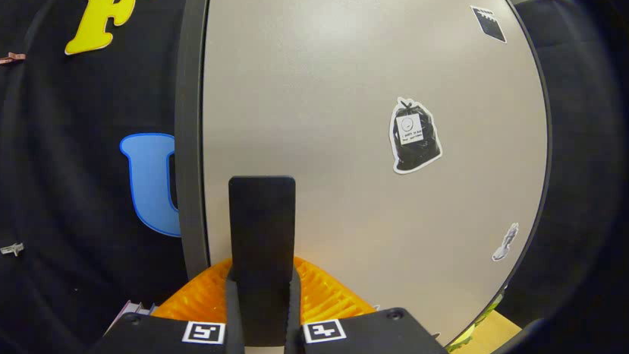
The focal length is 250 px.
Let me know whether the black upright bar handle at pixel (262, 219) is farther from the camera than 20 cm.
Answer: no
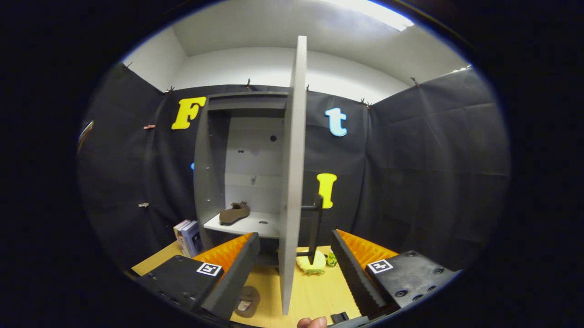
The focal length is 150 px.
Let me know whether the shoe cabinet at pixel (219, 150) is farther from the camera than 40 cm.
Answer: yes
